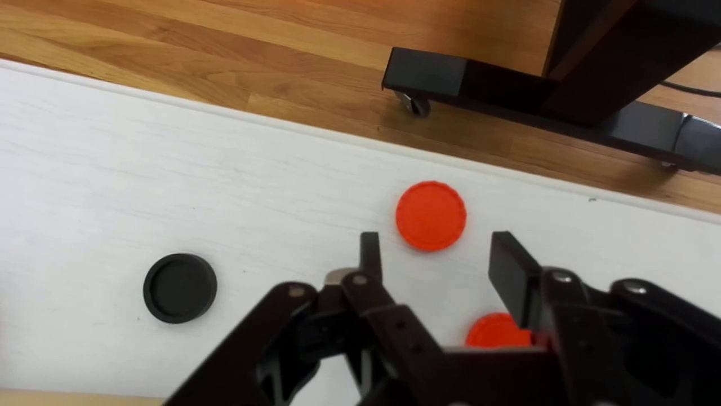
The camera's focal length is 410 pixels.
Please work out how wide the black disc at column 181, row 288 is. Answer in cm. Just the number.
3.2
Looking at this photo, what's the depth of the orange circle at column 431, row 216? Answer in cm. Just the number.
18.6
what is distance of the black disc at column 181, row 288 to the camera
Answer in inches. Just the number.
7.3
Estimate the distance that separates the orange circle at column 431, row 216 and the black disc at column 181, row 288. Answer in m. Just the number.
0.117
